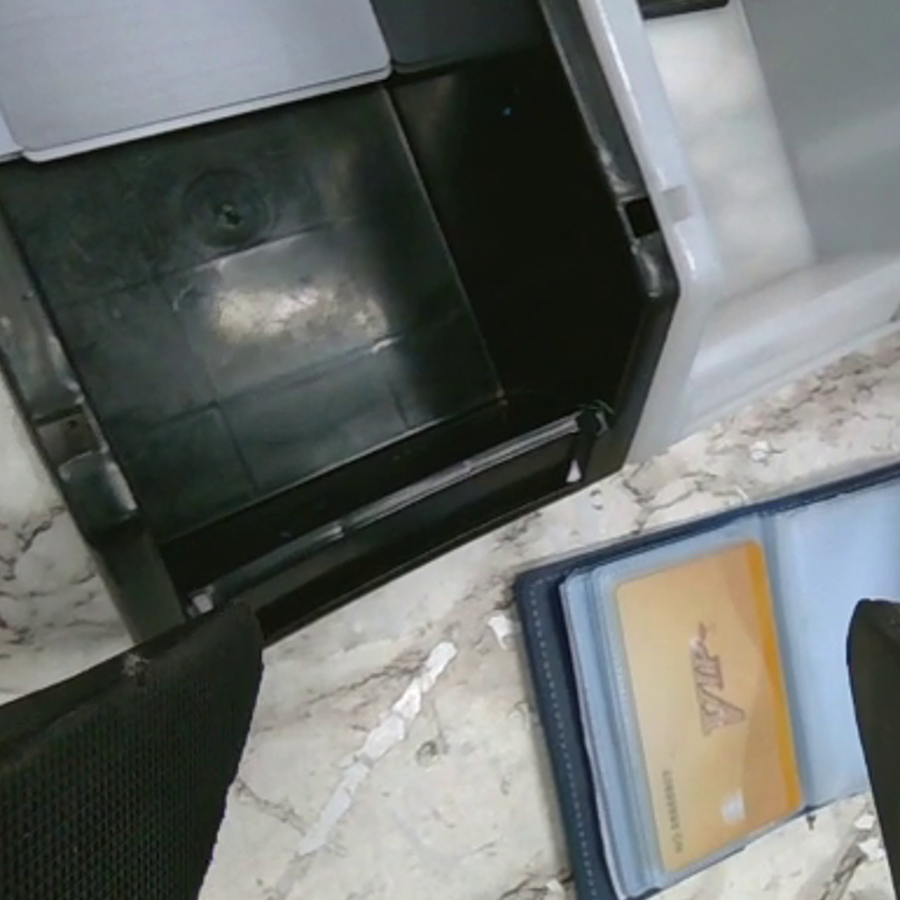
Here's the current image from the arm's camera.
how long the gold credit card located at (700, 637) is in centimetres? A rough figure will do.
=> Approximately 9 centimetres.
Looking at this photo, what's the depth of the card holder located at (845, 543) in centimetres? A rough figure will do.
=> Approximately 32 centimetres.
